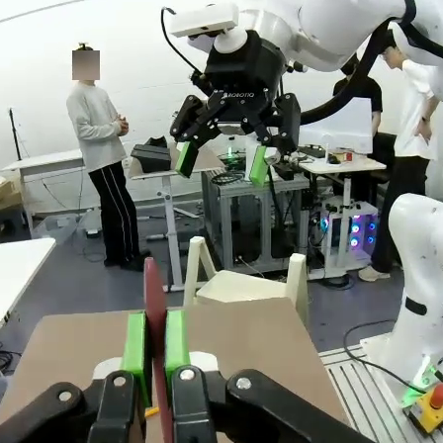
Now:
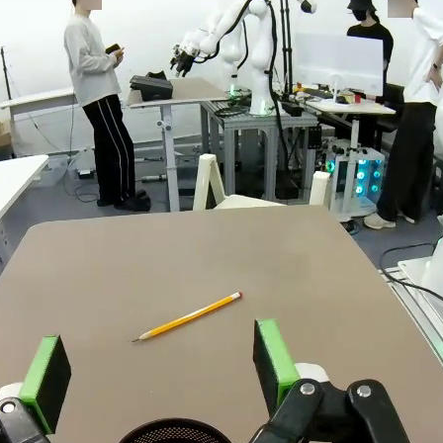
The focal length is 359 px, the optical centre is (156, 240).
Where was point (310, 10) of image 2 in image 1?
[302, 70]
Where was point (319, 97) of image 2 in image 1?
[313, 156]
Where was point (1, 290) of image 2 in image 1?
[19, 377]
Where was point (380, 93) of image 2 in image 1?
[370, 150]
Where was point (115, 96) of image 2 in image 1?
[118, 163]
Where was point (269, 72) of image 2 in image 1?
[262, 139]
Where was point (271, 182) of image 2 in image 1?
[266, 244]
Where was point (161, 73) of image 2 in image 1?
[162, 139]
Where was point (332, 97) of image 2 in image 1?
[324, 156]
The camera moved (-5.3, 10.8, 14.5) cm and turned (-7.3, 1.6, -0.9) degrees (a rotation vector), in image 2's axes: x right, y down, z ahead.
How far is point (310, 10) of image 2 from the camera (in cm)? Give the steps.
Match in image 1: (302, 70)
Lens distortion: too large to triangulate
Depth by eye: about 197.0 cm
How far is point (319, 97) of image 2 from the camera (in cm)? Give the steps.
Match in image 1: (313, 156)
Lens distortion: too large to triangulate
Depth by eye: about 220.9 cm
